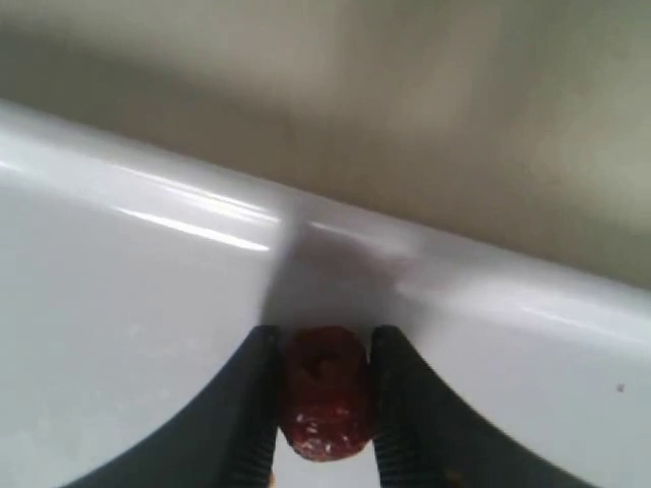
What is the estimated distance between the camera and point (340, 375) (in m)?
0.099

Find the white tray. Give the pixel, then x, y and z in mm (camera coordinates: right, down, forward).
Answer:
(121,264), at (-47, 9, 117)

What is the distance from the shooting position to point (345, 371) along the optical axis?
0.326 ft

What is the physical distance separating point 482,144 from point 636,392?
0.079 metres

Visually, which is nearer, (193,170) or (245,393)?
(245,393)

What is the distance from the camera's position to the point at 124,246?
0.380 feet

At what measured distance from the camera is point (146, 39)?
0.351 ft

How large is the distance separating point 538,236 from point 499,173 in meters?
0.018

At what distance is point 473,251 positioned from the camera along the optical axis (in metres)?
0.114

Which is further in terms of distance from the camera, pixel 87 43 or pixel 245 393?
pixel 87 43

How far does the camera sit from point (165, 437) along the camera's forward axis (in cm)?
7.2

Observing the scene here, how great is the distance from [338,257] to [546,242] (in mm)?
50

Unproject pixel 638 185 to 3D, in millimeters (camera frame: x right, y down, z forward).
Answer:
(75, -9, 121)

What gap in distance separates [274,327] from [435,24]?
0.076m

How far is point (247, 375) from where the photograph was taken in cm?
9.1

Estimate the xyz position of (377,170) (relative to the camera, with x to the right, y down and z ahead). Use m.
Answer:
(0.012, -0.012, 0.115)

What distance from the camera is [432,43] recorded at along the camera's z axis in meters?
0.111

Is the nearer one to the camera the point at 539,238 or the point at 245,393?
the point at 245,393
